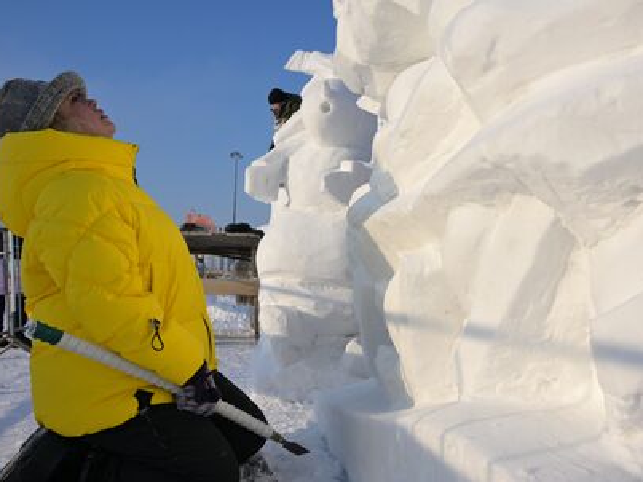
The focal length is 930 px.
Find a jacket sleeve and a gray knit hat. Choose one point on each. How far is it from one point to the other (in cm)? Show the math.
Jacket sleeve: at (110, 281), depth ~ 212.0 cm
Gray knit hat: at (31, 102), depth ~ 230.5 cm
Gap in the image plane ~ 51.0 cm
Depth gap = 230.5 - 212.0 = 18.5 cm
Total distance = sqrt(gap in the image plane**2 + depth gap**2) = sqrt(51.0**2 + 18.5**2) = 54.3 cm
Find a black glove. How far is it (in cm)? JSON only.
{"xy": [198, 393], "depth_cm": 225.3}
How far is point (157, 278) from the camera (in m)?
2.282
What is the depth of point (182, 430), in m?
2.267
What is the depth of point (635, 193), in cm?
168.8
